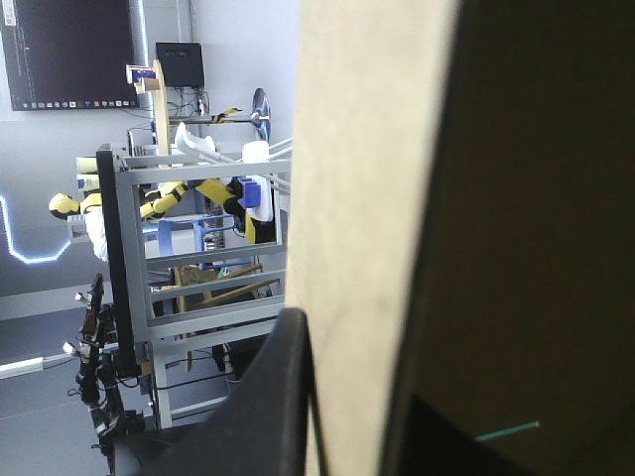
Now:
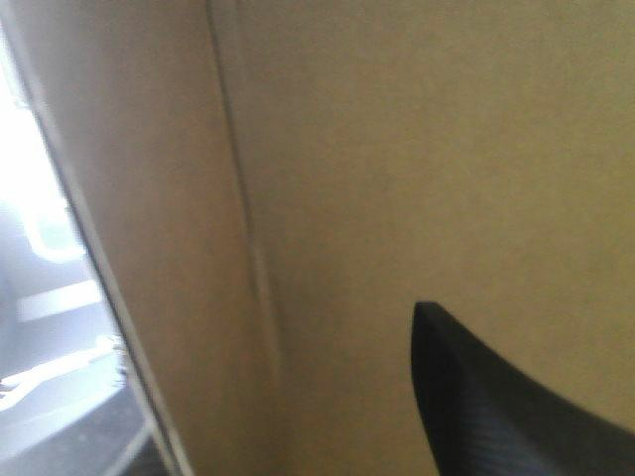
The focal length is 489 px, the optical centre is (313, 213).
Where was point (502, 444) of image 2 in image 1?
on the gripper
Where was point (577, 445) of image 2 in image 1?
on the gripper
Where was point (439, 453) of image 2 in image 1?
on the gripper
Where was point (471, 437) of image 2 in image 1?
on the gripper
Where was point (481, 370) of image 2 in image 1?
on the gripper
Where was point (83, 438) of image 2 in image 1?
on the gripper
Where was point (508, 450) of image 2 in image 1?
on the gripper
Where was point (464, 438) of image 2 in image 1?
on the gripper
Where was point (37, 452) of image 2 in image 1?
on the gripper
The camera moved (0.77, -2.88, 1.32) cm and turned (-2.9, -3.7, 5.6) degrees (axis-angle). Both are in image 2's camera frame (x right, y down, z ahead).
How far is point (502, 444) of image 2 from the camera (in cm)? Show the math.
Same point in image 1: it moves with the camera, so can't triangulate
Estimated depth ~ 6.8 cm
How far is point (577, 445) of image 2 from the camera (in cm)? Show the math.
Same point in image 1: it moves with the camera, so can't triangulate
Estimated depth ~ 6.2 cm
